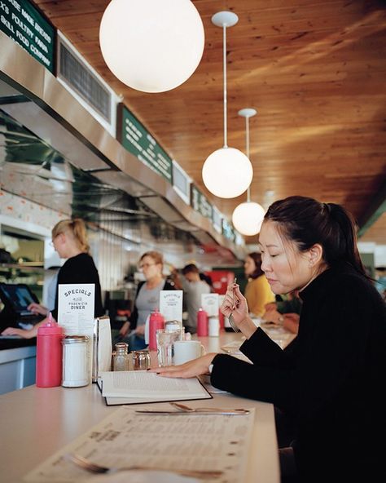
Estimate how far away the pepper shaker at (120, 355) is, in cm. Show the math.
Edge pixels: (121, 342), (121, 371)
Real size ≈ 10.2 cm
Size in pixels = 371 - 342 = 29 px
Focal length ≈ 490 px
Distance from the camera = focal length * real size / size in pixels = 490 * 10.2 / 29 = 172.3 cm
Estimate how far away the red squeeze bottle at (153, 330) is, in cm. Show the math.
Edge pixels: (156, 311), (156, 351)
Real size ≈ 19.3 cm
Size in pixels = 351 - 311 = 40 px
Distance from the camera = focal length * real size / size in pixels = 490 * 19.3 / 40 = 236.4 cm
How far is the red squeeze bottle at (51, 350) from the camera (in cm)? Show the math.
Edge pixels: (50, 313), (47, 387)
Real size ≈ 23.0 cm
Size in pixels = sqrt((50 - 47)^2 + (387 - 313)^2) = 74 px
Distance from the camera = focal length * real size / size in pixels = 490 * 23.0 / 74 = 152.3 cm
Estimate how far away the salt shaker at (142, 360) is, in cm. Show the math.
Edge pixels: (141, 350), (141, 370)
Real size ≈ 7.0 cm
Size in pixels = 370 - 350 = 20 px
Distance from the camera = focal length * real size / size in pixels = 490 * 7.0 / 20 = 171.5 cm
